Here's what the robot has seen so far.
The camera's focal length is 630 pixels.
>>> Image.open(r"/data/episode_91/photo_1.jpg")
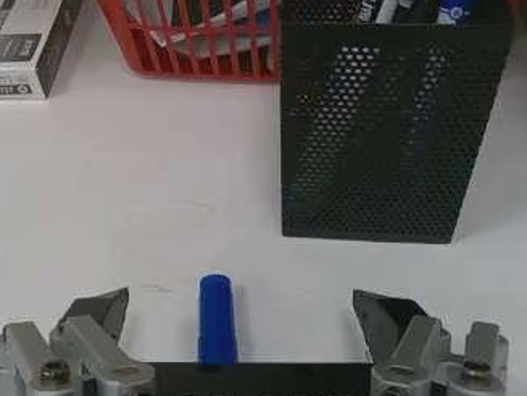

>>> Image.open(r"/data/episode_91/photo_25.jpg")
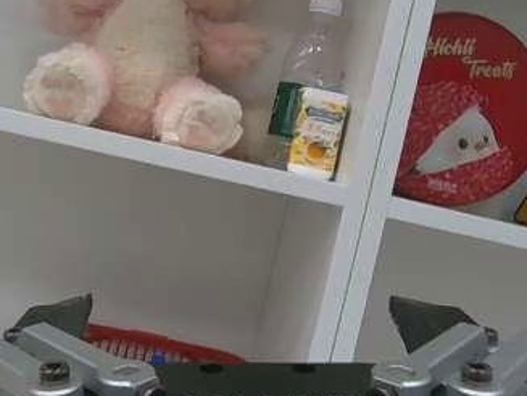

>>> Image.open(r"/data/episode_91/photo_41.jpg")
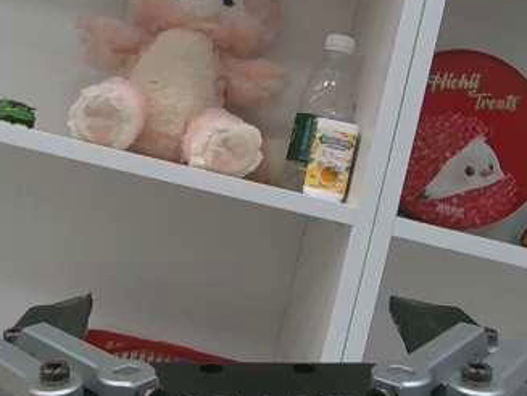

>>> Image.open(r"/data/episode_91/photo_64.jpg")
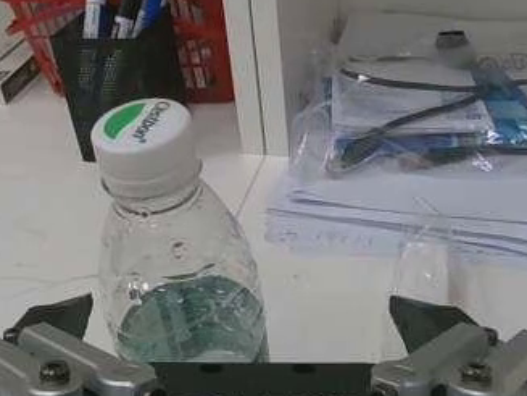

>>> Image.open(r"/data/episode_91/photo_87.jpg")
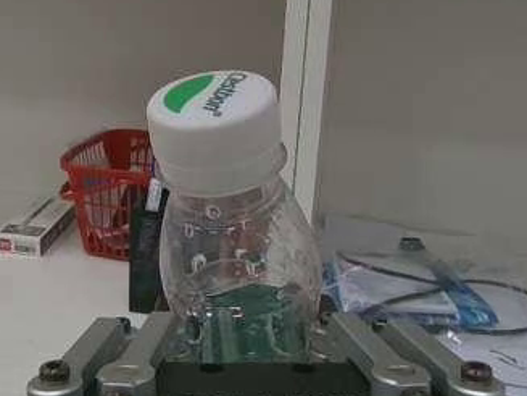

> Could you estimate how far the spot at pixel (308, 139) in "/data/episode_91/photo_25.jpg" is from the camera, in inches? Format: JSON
{"estimate_in": 22.8}
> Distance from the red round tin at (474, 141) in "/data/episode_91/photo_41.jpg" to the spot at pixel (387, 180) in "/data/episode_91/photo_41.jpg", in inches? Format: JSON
{"estimate_in": 9.0}
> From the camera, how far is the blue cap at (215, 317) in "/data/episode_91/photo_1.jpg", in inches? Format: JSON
{"estimate_in": 9.3}
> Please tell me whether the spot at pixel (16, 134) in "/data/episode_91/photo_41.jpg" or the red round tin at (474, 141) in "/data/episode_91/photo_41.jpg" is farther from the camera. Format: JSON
{"estimate": "red round tin at (474, 141) in \"/data/episode_91/photo_41.jpg\""}
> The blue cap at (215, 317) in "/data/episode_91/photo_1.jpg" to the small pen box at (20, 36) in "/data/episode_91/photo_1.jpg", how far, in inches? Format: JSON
{"estimate_in": 8.5}
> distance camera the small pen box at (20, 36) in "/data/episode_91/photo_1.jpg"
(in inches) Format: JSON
{"estimate_in": 13.8}
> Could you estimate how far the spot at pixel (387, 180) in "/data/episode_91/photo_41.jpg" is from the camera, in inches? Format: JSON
{"estimate_in": 23.8}
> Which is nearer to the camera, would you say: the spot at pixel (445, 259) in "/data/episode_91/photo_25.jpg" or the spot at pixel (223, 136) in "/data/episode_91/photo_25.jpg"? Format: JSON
{"estimate": "spot at pixel (223, 136) in \"/data/episode_91/photo_25.jpg\""}
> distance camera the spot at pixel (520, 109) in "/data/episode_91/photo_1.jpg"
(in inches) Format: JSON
{"estimate_in": 12.9}
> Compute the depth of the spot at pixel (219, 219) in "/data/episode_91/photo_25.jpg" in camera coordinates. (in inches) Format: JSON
{"estimate_in": 30.4}
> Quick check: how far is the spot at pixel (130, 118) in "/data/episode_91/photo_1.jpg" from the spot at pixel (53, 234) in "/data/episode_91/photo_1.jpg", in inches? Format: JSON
{"estimate_in": 3.2}
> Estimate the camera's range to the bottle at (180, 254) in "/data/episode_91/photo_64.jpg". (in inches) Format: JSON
{"estimate_in": 8.1}
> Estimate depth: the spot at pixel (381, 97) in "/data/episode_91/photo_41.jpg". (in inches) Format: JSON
{"estimate_in": 23.9}
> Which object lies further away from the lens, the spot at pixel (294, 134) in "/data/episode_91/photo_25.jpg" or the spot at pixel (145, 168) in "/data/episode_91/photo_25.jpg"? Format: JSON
{"estimate": "spot at pixel (145, 168) in \"/data/episode_91/photo_25.jpg\""}
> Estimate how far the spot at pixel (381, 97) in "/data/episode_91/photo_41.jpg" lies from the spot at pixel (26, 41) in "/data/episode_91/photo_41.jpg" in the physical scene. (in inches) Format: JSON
{"estimate_in": 18.6}
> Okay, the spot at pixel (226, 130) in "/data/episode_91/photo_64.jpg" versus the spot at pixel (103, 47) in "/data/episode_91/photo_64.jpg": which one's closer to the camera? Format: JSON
{"estimate": "spot at pixel (103, 47) in \"/data/episode_91/photo_64.jpg\""}
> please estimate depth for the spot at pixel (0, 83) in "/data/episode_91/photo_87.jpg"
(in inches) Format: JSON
{"estimate_in": 33.5}
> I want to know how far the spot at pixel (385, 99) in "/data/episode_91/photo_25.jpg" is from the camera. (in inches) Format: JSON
{"estimate_in": 21.3}
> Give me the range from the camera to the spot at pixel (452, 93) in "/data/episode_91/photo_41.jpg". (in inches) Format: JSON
{"estimate_in": 30.5}
